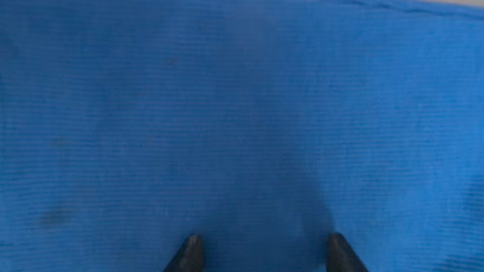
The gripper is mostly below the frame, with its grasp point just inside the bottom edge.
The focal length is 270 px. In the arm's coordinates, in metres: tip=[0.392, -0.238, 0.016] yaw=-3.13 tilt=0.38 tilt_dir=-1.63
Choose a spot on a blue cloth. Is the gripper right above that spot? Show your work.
Blue cloth: at (266, 95)
Spot straight below the gripper: (264, 253)
Gap right in the image ≈ 0.002 m
Gap up in the image ≈ 0.051 m
Image right, in the arm's axes = (cos(yaw), sin(yaw)) = (cos(-3.13), sin(-3.13)) = (-1.000, -0.012)
Image up, in the arm's axes = (-sin(yaw), cos(yaw)) = (0.012, -1.000)
Move = gap right * image right + gap up * image up = 0.002 * (-1.000, -0.012) + 0.051 * (0.012, -1.000) = (-0.001, -0.051) m
New position = tip + move = (0.392, -0.238) + (-0.001, -0.051) = (0.391, -0.289) m
Distance to move = sqrt((-0.001)^2 + (-0.051)^2) = 0.051 m
Lined up (within 0.02 m)? 0.051 >= 0.02, so no
